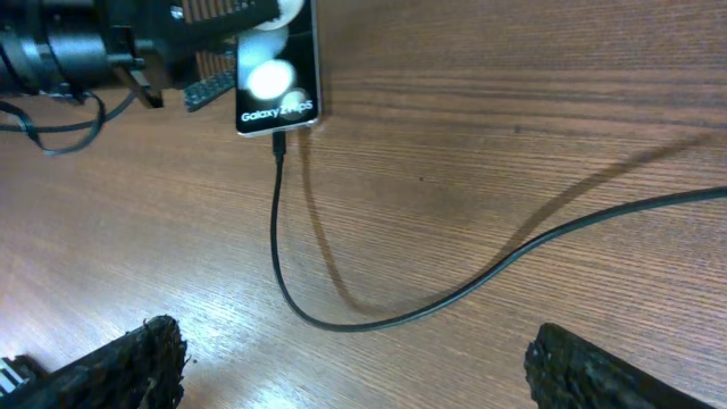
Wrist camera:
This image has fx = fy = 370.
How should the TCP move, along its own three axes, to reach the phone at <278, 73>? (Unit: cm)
left 6.7 / up 4.3 / forward 24.1
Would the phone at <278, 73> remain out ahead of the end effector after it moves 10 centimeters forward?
Yes
